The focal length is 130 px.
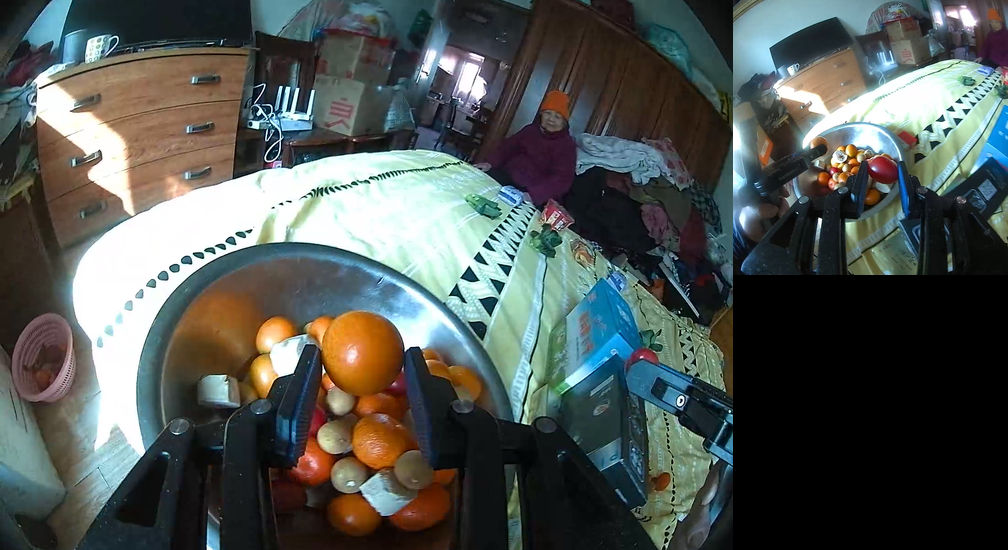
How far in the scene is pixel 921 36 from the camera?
1.239m

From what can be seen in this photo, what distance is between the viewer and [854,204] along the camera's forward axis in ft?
0.240

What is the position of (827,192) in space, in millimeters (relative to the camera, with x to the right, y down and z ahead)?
(-109, 137, 293)

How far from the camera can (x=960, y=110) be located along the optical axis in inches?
15.62

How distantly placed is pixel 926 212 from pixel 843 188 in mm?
56

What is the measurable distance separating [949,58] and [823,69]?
2464 millimetres

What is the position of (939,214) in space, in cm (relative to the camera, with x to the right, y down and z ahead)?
(3.6, 4.2, 5.3)

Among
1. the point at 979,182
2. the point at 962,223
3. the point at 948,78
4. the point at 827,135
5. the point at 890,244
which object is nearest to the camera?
the point at 962,223

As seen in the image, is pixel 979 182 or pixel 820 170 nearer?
pixel 979 182

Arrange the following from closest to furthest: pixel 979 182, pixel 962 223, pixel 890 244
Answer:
pixel 962 223 → pixel 979 182 → pixel 890 244

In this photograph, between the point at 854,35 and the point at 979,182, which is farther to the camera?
the point at 854,35

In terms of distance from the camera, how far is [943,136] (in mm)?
351

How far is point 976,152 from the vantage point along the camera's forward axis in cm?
26.7

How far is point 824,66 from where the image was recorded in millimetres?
948

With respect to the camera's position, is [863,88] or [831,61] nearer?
[831,61]

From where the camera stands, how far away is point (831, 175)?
12.79 inches

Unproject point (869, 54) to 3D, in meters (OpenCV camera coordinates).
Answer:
(-0.028, -1.026, 1.368)

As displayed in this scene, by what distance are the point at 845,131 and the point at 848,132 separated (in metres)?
0.011

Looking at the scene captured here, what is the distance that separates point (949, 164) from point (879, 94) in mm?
489

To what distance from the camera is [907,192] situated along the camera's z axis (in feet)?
0.256

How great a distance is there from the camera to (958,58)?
2.291 metres

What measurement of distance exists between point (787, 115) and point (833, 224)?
1236mm
